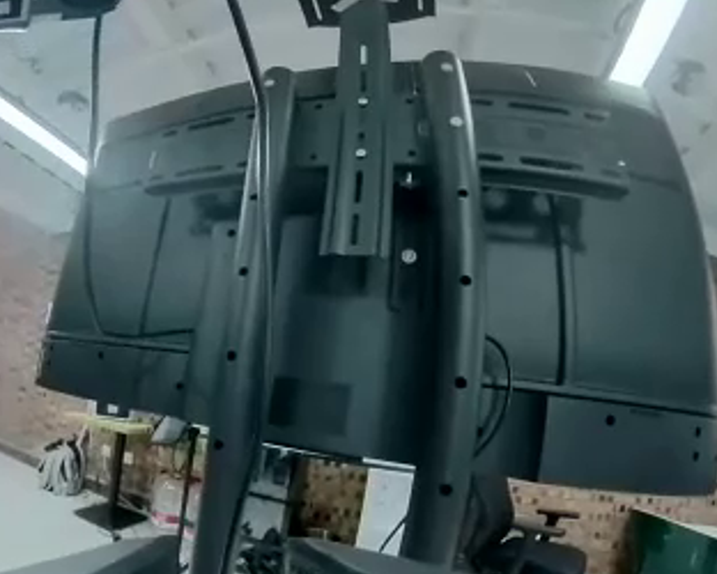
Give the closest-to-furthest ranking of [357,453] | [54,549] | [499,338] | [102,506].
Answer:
[357,453], [499,338], [54,549], [102,506]

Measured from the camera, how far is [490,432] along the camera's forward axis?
1.274ft

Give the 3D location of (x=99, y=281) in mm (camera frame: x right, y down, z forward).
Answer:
(-455, -33, 512)

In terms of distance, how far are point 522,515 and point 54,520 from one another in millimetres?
2929

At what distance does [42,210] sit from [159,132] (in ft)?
9.824

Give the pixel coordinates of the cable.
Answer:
[237,24]

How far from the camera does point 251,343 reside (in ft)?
1.062

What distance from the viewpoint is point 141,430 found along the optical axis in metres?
1.601

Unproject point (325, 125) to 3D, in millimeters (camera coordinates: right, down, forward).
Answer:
(-35, -216, 466)

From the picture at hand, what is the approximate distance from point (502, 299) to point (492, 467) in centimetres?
19.9

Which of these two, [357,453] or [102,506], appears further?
[102,506]

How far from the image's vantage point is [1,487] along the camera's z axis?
1255 millimetres

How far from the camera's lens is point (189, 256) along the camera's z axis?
50.8cm

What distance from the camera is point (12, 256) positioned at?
255.1 cm

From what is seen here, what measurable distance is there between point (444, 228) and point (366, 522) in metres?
1.747

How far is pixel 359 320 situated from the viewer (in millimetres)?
421

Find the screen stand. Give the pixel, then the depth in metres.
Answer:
(355, 136), 0.449 metres

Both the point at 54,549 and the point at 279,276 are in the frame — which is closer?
the point at 279,276

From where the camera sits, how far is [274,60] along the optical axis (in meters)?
1.882
